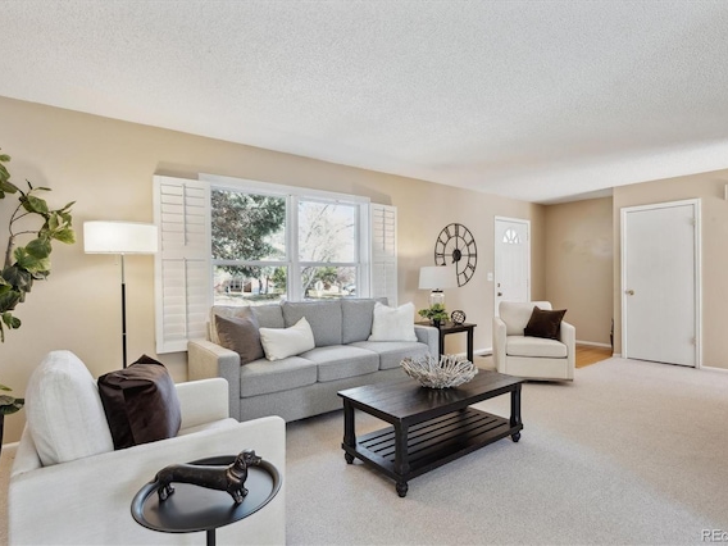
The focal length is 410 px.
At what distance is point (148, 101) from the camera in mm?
2877

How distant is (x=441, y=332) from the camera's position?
436 centimetres

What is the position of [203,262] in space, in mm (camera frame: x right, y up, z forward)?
(-1375, 94, 3570)

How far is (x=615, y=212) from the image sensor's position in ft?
18.2

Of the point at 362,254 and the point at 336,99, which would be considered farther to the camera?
the point at 362,254

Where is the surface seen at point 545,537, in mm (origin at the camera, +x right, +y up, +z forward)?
(799, -1164, 1794)

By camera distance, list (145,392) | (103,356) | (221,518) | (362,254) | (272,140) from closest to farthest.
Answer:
(221,518), (145,392), (103,356), (272,140), (362,254)

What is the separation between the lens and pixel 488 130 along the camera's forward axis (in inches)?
135

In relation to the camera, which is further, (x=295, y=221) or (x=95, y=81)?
(x=295, y=221)

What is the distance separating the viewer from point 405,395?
2564mm

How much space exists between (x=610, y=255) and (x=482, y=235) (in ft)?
6.88

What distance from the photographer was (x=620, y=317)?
5.47m

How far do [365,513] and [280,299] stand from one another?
2.48 m

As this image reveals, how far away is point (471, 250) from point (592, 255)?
2.20 m

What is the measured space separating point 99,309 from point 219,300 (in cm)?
94

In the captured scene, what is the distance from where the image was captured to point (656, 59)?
228 cm

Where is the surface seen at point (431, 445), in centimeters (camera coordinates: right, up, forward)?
(41, -105, 251)

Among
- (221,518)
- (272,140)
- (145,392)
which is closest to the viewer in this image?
(221,518)

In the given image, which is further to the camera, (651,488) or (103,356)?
(103,356)

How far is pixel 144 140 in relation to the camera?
335cm

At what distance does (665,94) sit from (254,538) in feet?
11.4

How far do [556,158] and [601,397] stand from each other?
7.85ft

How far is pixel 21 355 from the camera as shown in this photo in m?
2.88
